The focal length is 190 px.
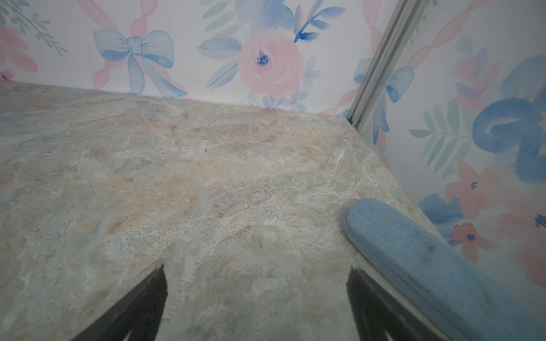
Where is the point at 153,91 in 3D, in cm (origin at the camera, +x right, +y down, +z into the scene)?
(-23.4, -16.5, 42.6)

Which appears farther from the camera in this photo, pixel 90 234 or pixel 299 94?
pixel 299 94

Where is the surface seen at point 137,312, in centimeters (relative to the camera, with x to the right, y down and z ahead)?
(-4.4, 4.8, 6.9)

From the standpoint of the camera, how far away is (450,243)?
28.3 centimetres

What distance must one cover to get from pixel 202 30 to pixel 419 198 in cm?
48.9

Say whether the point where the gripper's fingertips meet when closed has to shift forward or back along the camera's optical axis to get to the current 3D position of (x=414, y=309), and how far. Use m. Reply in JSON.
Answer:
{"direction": "back", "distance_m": 0.028}

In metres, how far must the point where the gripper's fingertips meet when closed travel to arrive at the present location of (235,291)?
0.087

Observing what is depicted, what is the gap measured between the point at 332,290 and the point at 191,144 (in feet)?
0.848

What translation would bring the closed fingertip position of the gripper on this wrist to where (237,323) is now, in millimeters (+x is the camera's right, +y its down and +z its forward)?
(-15, 62, 55)

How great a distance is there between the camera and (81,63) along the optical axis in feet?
1.251

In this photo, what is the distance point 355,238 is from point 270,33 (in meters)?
0.377

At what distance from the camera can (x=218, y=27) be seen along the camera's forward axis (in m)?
0.368

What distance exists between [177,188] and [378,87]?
1.495 feet

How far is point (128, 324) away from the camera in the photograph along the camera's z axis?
6.4 centimetres

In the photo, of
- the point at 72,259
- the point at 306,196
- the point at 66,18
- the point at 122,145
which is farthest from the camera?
the point at 66,18

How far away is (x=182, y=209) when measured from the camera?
0.708 feet

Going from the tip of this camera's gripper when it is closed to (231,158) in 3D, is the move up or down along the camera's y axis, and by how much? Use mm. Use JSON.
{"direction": "up", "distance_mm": 67}

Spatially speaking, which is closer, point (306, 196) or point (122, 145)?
point (306, 196)

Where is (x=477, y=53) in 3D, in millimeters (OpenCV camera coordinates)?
(305, -152, 267)

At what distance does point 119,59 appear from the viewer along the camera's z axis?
0.384 metres

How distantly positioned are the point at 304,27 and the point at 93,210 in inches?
17.35

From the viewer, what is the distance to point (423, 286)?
0.547ft

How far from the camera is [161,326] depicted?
14.2cm

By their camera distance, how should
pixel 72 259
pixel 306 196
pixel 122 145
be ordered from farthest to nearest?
pixel 122 145 > pixel 306 196 > pixel 72 259

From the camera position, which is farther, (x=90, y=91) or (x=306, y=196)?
(x=90, y=91)

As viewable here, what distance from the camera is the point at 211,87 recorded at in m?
0.432

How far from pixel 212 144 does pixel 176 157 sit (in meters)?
0.059
